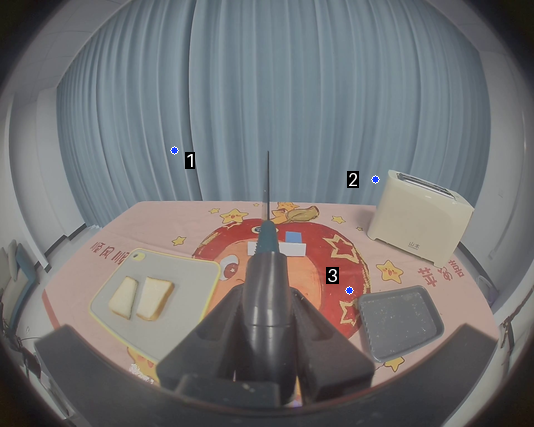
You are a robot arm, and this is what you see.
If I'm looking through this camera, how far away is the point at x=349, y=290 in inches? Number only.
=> 8.2
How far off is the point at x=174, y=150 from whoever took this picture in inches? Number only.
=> 34.2
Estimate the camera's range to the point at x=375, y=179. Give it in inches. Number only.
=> 35.1
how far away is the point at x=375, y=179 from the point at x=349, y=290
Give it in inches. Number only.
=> 40.2
